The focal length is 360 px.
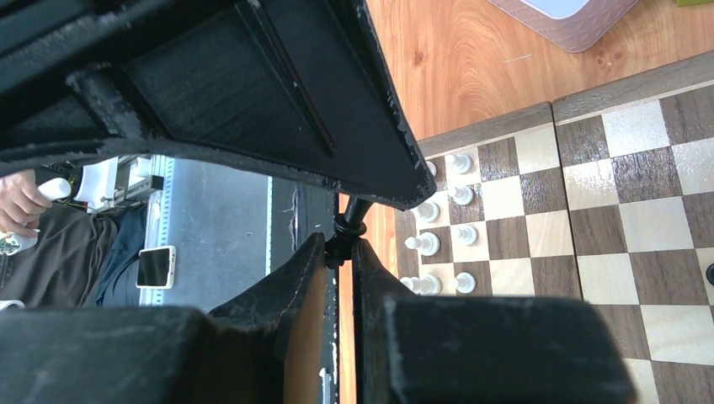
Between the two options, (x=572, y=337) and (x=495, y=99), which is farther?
(x=495, y=99)

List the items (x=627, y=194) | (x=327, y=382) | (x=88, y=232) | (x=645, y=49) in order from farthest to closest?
1. (x=88, y=232)
2. (x=327, y=382)
3. (x=645, y=49)
4. (x=627, y=194)

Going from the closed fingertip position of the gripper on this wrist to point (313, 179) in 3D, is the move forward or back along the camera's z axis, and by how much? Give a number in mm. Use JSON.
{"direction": "back", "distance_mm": 47}

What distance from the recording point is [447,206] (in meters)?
0.30

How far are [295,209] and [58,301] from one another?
2.742ft

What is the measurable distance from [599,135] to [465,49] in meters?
0.16

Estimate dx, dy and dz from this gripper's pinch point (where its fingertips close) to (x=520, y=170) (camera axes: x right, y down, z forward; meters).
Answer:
(0.131, -0.040, 0.120)

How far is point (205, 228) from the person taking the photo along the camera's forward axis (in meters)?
0.62

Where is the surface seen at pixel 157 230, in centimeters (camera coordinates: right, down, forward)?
(-41.4, 6.4, 75.8)

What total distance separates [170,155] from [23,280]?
1100 mm

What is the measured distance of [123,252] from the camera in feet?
3.31

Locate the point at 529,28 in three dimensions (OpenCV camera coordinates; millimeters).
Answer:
(150, -147, 306)

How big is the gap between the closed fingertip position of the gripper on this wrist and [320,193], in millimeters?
303

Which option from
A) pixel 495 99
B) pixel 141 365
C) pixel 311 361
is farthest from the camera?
pixel 495 99

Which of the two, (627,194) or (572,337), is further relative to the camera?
(627,194)

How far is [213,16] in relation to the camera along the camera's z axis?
0.274ft

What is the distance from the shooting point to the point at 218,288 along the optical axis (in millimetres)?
569

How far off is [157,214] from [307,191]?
0.48 metres

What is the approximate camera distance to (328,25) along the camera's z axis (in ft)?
0.31

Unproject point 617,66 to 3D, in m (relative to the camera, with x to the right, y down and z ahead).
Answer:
(0.192, -0.097, 0.260)

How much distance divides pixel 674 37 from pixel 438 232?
8.25 inches

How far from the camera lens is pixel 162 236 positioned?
741mm

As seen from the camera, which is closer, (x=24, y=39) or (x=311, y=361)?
(x=24, y=39)

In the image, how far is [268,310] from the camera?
7.2 cm

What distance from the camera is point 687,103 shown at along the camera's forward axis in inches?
8.35

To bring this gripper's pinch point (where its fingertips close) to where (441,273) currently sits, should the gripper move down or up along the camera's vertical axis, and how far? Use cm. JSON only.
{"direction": "down", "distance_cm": 4.4}

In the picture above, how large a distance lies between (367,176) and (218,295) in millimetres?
531
